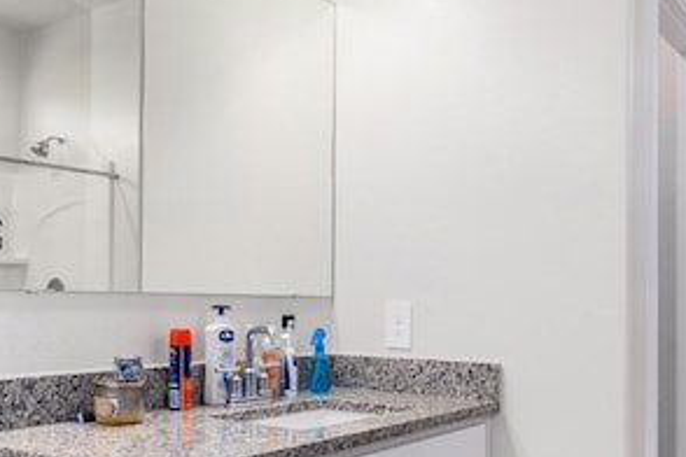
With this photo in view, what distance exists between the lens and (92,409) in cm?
164

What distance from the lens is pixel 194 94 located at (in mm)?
2080

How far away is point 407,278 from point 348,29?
741 millimetres

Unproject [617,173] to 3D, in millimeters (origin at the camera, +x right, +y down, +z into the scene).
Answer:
(613, -117, 1955)

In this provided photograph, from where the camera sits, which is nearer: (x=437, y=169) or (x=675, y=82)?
(x=437, y=169)

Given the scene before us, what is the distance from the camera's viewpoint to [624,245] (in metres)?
1.93

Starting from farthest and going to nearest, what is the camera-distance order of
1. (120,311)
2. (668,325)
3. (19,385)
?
(668,325)
(120,311)
(19,385)

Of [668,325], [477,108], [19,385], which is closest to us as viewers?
[19,385]

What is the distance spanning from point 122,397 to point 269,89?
3.45ft

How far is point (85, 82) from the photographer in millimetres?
1748

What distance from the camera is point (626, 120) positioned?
1965 mm

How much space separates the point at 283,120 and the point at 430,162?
43 centimetres

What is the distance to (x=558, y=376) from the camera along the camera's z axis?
78.1 inches

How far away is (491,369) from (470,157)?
54cm

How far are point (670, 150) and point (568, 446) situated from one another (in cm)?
138

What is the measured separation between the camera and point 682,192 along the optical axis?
2.85m

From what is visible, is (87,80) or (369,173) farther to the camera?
(369,173)

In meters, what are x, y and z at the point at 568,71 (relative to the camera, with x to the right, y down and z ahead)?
(0.52, -0.36, 2.05)

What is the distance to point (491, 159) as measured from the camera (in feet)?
6.97

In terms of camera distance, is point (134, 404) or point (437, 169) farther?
point (437, 169)

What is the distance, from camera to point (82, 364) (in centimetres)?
168

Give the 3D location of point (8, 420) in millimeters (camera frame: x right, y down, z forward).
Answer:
(-636, 364, 1482)

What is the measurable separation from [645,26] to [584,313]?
693mm
